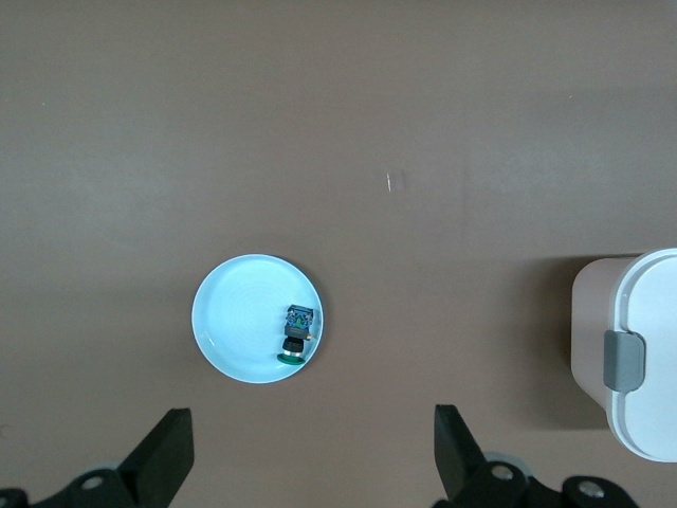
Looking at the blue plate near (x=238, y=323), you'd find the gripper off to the right in this shot.
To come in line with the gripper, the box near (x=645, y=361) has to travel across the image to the left.
